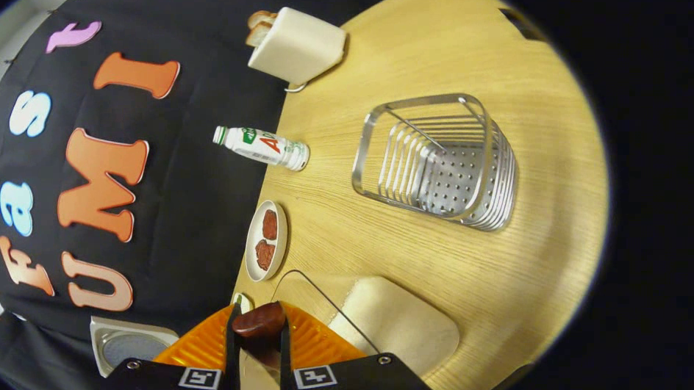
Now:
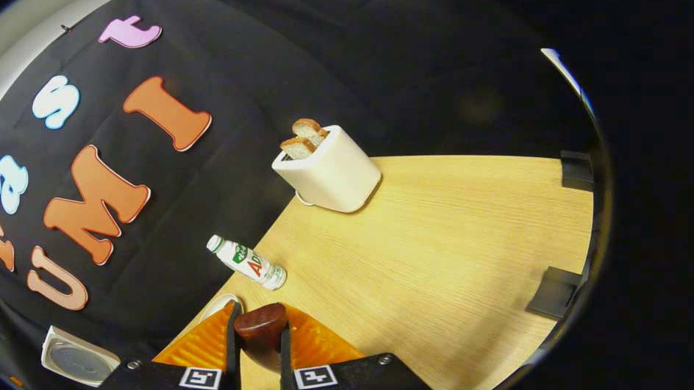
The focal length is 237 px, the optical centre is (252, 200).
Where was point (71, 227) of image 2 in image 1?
[86, 213]
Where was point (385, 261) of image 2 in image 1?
[387, 72]
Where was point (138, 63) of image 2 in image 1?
[92, 50]
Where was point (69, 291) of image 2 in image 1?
[112, 289]
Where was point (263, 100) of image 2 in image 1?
[218, 35]
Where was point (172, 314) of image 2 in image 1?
[220, 268]
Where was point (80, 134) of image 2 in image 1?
[64, 125]
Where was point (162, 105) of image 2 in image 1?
[129, 70]
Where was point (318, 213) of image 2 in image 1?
[312, 87]
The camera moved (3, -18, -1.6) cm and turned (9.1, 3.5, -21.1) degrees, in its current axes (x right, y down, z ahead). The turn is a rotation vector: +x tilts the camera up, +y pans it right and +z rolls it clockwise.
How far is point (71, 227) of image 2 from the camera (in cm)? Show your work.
Match in image 1: (86, 213)
Lens distortion: too large to triangulate
Depth ≈ 67.5 cm
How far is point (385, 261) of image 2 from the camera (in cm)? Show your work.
Match in image 1: (387, 72)
Lens distortion: too large to triangulate
Depth ≈ 29.0 cm
